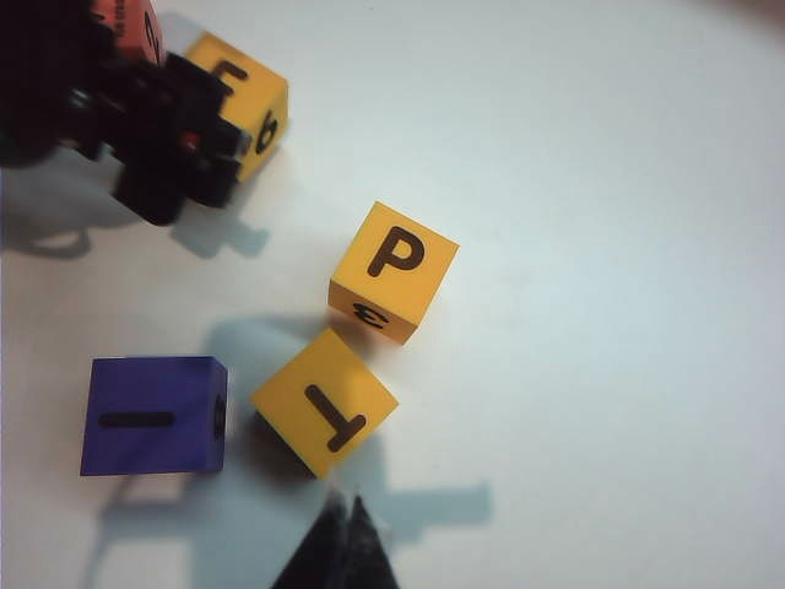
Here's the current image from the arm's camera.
Input: Horizontal and vertical move so the jaws point at the yellow-orange block at (258, 101)?
Output: left: 67 mm and up: 16 mm
Input: The red-orange block at (131, 19) is on the left or the right of the end effector?
Output: left
Input: 400 mm forward along the gripper axis — would that still leave it short of the yellow-orange block at (258, 101)? (yes/no)
Output: no
Input: How far should you strafe to line up with the blue block at (156, 410)?
Output: left: 101 mm
Input: How far left or right of the fingertips is the yellow block at (325, 401)?
Output: left: 28 mm
